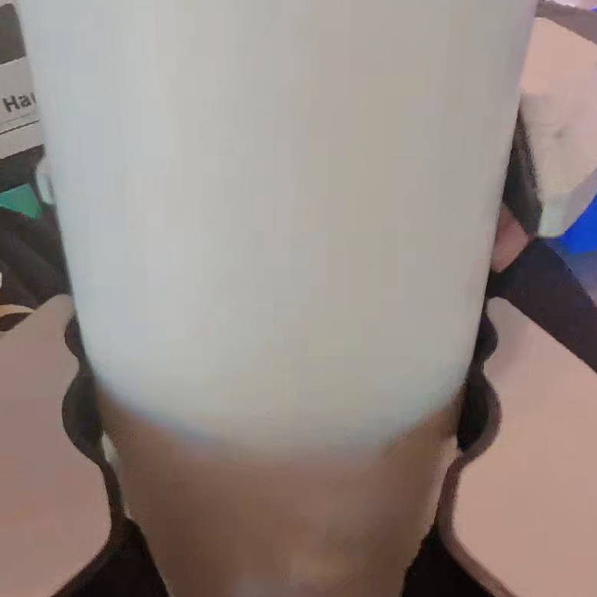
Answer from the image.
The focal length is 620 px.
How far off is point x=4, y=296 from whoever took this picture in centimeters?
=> 32.9 cm.
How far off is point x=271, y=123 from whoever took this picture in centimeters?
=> 7.0 cm.
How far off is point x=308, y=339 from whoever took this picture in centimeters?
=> 8.3 cm.
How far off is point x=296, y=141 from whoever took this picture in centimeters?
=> 7.1 cm.
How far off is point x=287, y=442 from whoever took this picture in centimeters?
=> 9.0 cm.
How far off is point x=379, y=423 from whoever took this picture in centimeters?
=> 9.3 cm.
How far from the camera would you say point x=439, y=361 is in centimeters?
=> 9.4 cm.
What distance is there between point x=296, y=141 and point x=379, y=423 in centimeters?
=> 4.5 cm.
